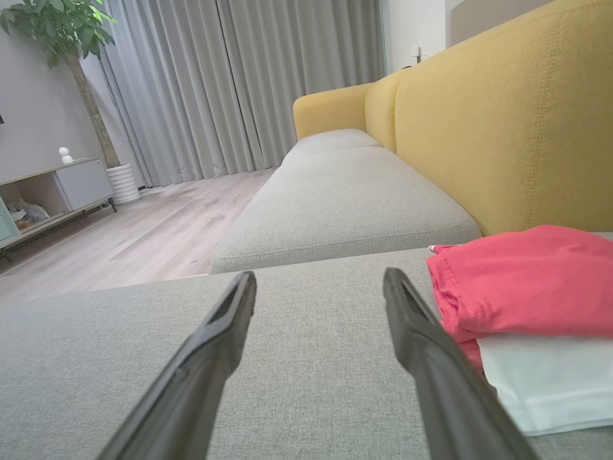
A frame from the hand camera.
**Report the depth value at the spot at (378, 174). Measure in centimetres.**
91.3 cm

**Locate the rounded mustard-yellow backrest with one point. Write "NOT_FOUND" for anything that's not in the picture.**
(544, 115)

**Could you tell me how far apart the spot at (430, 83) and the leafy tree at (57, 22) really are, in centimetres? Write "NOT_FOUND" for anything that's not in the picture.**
308.9 cm

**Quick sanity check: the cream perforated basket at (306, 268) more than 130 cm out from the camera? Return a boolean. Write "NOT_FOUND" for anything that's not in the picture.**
NOT_FOUND

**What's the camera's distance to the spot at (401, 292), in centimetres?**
9.4 cm

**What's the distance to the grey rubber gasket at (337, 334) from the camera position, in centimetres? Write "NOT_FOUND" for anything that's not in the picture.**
NOT_FOUND

